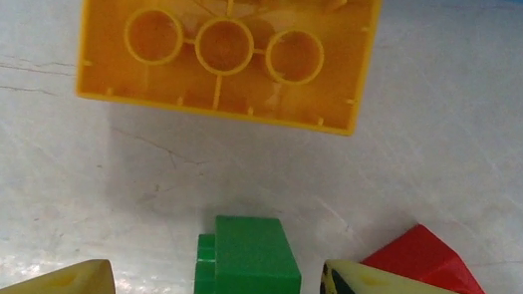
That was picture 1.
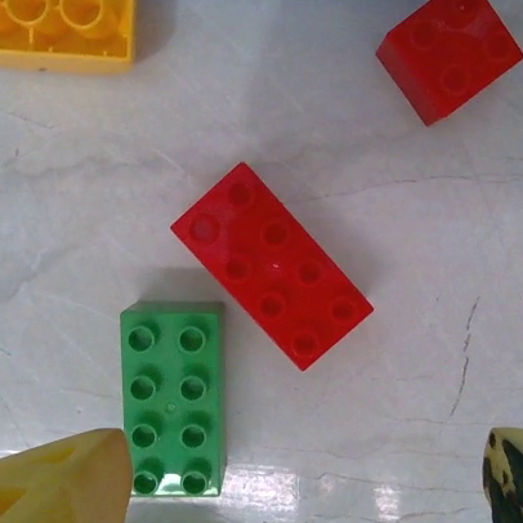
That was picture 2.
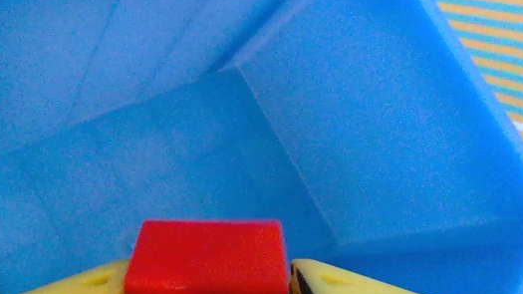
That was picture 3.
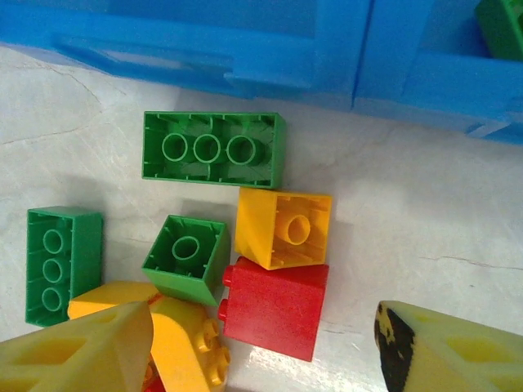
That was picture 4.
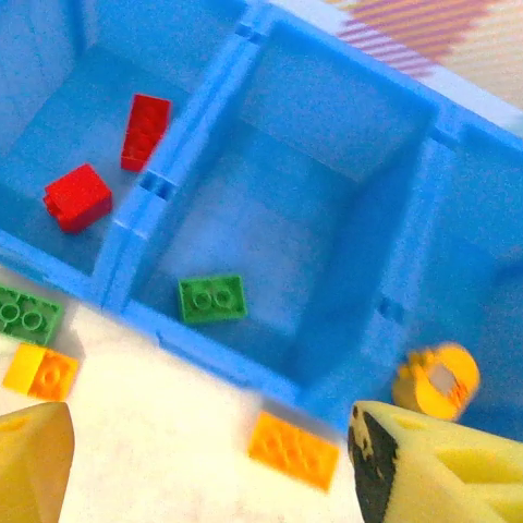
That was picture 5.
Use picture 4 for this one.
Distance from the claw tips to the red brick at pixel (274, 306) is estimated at 3.7 cm.
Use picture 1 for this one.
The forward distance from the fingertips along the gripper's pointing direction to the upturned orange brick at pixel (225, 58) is 3.2 cm.
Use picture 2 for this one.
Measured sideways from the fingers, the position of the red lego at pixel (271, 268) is 1.0 cm to the left.
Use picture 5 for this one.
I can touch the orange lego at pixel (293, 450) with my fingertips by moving 6.2 cm to the right, 18.0 cm down and 14.4 cm forward.
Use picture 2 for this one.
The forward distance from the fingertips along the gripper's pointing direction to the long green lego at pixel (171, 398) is 6.0 cm.
